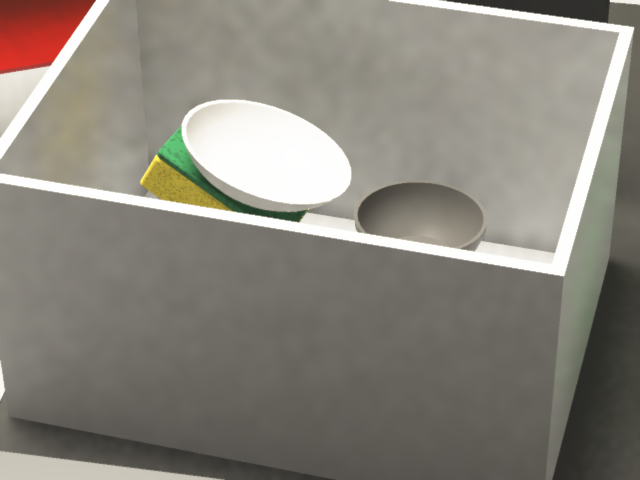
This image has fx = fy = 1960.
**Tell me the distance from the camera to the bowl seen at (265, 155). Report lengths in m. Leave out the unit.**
1.45

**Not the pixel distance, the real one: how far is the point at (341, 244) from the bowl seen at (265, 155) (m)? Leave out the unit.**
0.21

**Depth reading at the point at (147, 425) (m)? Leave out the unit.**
1.41

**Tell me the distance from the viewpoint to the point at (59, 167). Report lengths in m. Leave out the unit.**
1.44

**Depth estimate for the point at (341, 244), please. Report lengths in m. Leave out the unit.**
1.26

